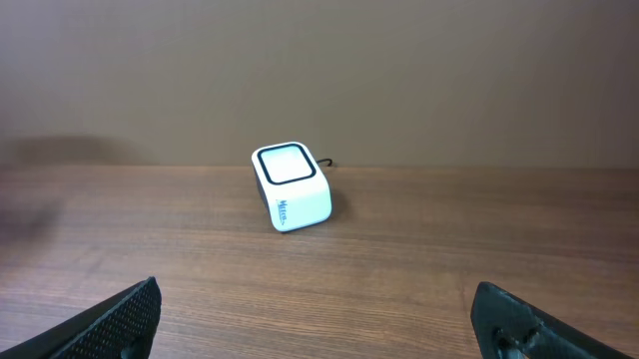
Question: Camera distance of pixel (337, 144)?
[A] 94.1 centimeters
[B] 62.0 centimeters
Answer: B

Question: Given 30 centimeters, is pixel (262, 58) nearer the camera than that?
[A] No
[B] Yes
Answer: A

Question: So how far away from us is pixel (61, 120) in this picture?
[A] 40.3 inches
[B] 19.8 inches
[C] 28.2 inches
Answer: C

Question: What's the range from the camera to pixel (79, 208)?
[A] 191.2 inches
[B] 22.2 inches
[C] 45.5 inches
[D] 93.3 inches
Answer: B

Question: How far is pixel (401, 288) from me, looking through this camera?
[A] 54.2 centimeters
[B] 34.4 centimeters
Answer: B

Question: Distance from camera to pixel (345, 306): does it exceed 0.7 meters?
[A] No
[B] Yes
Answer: A

